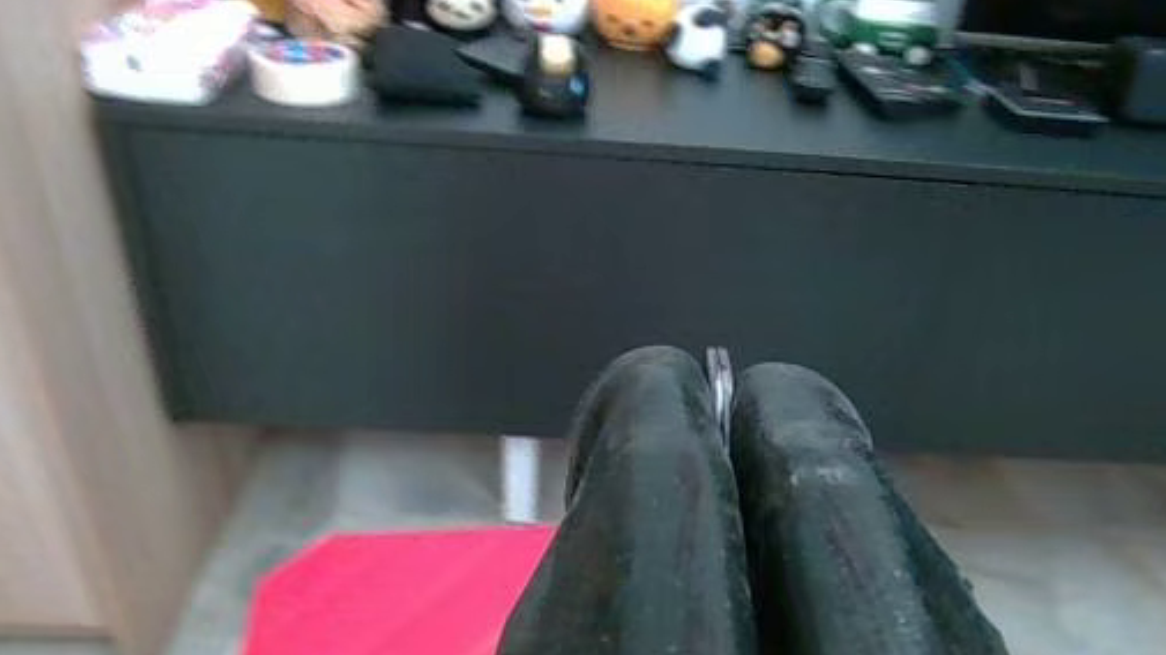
From one end to the other, the tissue box at pixel (169, 51) is roughly 13.1 cm.
To grasp the tissue box at pixel (169, 51), the gripper must open about 8.5 cm.
